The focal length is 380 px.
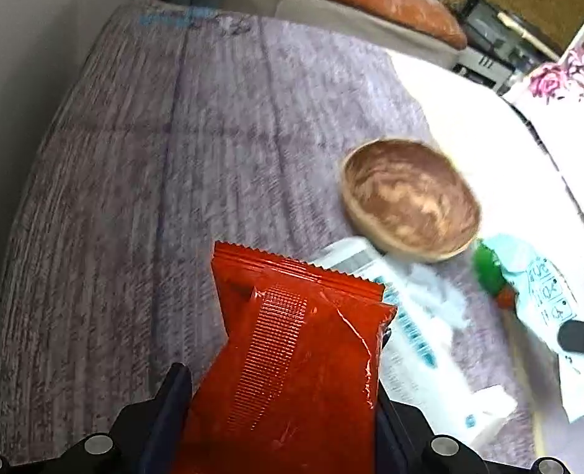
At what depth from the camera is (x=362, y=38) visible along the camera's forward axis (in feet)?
3.510

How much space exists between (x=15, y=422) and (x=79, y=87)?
9.61 inches

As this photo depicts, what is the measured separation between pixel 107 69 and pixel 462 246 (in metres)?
0.302

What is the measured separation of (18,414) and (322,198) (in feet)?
0.731

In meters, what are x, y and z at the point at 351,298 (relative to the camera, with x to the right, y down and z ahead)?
(0.016, 0.016, 0.100)

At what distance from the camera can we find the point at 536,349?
25.3 cm

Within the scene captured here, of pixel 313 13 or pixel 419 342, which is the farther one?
pixel 313 13

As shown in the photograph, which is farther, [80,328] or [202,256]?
[202,256]

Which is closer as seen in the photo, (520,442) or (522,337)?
(520,442)

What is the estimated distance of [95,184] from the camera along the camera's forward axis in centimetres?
20.9

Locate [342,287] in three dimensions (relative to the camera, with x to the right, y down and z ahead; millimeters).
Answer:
(14, 14, 102)

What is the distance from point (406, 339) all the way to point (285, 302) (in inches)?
4.53

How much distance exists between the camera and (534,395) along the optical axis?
22.6 centimetres

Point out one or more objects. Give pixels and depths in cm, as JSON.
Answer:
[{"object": "crinkled red foil snack packet", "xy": [292, 391], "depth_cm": 9.2}, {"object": "purple ribbed bedcover", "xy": [131, 174], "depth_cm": 22.0}]

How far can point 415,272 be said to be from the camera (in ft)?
0.797

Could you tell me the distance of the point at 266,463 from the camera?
8.6 centimetres

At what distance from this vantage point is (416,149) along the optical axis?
27.6 cm

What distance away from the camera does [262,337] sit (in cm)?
9.7
